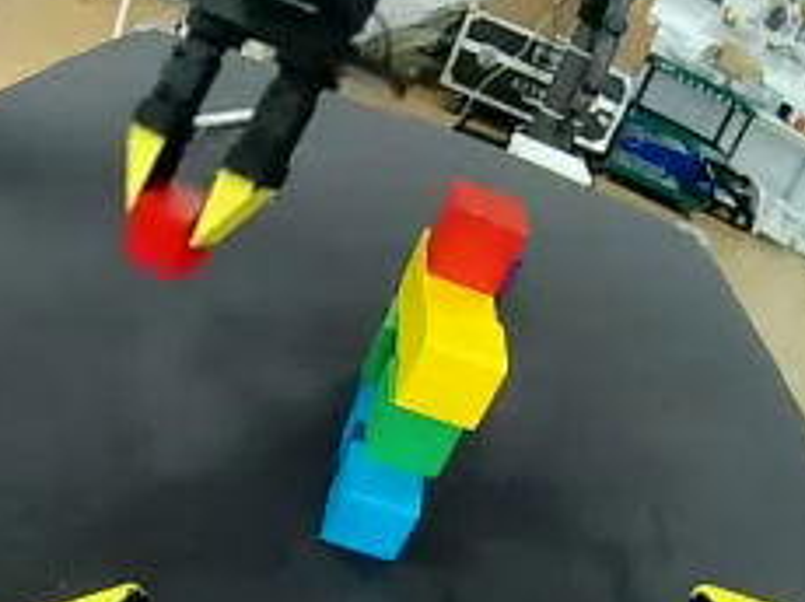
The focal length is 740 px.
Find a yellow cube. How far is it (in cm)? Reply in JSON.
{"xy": [449, 372], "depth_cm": 25.0}
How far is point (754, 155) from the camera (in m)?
4.361
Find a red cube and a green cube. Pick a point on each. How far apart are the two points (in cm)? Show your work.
Red cube: at (481, 225), depth ≈ 27.8 cm
Green cube: at (411, 442), depth ≈ 26.8 cm
Difference in the image plane ≈ 8.5 cm
Depth difference = 27.8 − 26.8 = 1.0 cm
Total distance = √(difference in the image plane² + depth difference²) = √(8.5² + 1.0²) = 8.6 cm
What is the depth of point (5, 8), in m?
2.849
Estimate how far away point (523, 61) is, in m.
3.678
